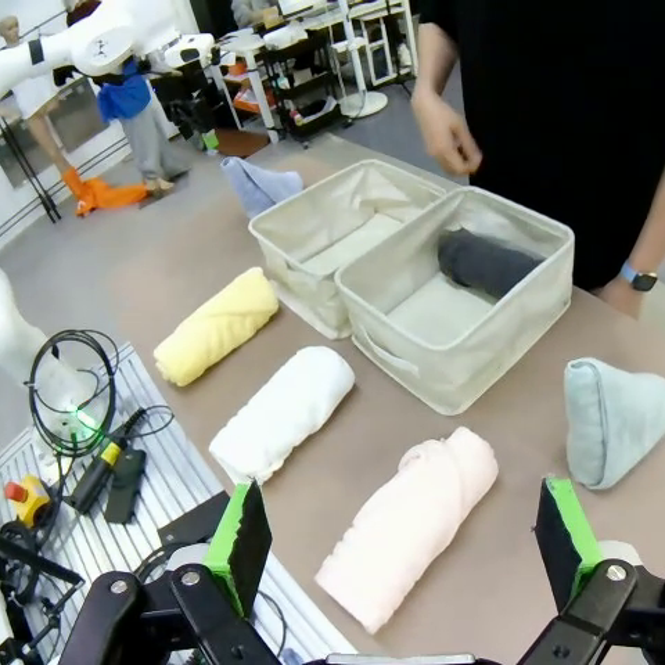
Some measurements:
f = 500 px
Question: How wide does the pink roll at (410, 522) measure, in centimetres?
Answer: Approximately 9.8cm

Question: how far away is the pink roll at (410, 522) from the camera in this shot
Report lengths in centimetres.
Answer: Approximately 49.9cm

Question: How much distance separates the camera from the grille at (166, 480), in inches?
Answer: Approximately 32.5in

